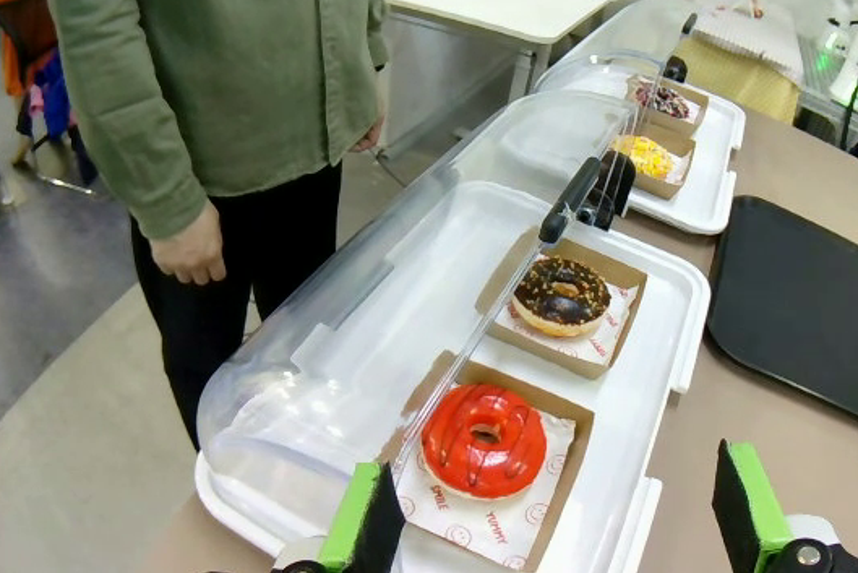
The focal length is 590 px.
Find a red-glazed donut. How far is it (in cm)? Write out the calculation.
Pixel: (484, 439)
Opposite edges: (432, 416), (539, 469)
Span in the image = √((539 - 432)² + (469 - 416)²) = 119 px
Real span ≈ 8.8 cm
Depth = focal length · real span / span in the image = 590 · 8.8 / 119 = 43.6 cm
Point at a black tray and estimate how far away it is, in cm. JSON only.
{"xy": [805, 314], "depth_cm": 63.6}
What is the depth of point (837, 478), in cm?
47.3
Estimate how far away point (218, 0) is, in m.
0.47
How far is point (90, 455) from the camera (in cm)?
111.3
